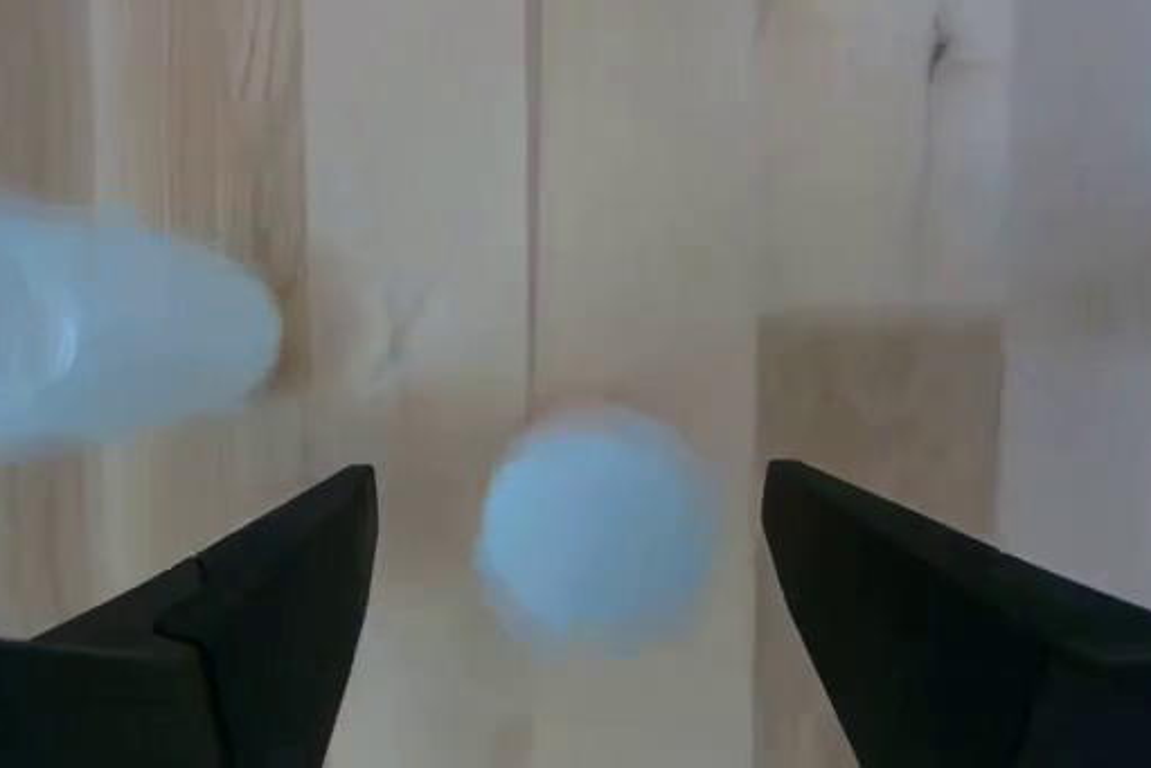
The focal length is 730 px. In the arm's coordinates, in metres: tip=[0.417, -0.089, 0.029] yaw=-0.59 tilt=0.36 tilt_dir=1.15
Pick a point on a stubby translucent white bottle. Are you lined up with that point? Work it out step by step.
Stubby translucent white bottle: pixel (57, 332)
Spot straight below the gripper: (569, 497)
Gap right in the picture: about -0.059 m
Gap up in the picture: about 0.024 m
Picture right, in the arm's axes = (cos(yaw), sin(yaw)) = (cos(-0.59), sin(-0.59)) = (0.831, -0.556)
Picture up, in the arm's axes = (-sin(yaw), cos(yaw)) = (0.556, 0.831)
Move = gap right * picture right + gap up * picture up = -0.059 * (0.831, -0.556) + 0.024 * (0.556, 0.831) = (-0.036, 0.053) m
Target = tip + move = (0.417, -0.089) + (-0.036, 0.053) = (0.381, -0.036) m
Length of the move = sqrt((-0.036)^2 + 0.053^2) = 0.064 m
Lined up (within 0.02 m)? 0.064 >= 0.02, so no
